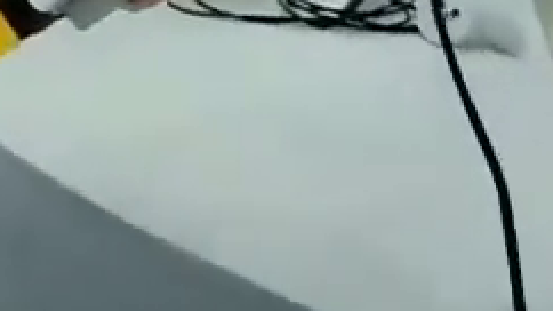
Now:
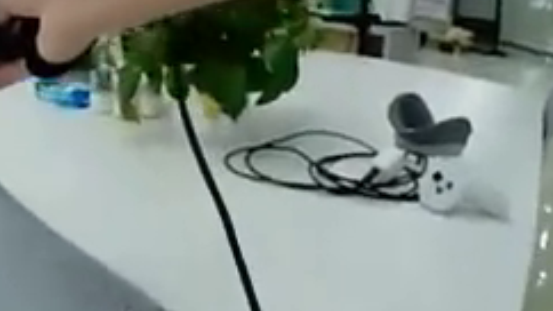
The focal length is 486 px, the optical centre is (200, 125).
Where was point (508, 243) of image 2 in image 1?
[533, 85]
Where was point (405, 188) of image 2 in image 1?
[397, 18]
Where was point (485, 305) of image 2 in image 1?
[540, 164]
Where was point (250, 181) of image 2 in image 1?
[202, 18]
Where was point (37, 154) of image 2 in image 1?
out of view
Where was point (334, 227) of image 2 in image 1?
[325, 67]
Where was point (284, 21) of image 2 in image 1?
out of view
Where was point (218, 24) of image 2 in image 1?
out of view
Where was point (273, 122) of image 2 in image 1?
out of view
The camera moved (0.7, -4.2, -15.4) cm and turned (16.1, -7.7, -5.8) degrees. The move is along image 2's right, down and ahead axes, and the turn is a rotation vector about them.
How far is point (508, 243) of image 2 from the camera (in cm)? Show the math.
Match in image 1: (533, 85)
Lens distortion: too large to triangulate
Depth by eye ≈ 50.6 cm
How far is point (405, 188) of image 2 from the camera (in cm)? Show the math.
Match in image 1: (397, 18)
Lens distortion: too large to triangulate
Depth by eye ≈ 64.9 cm
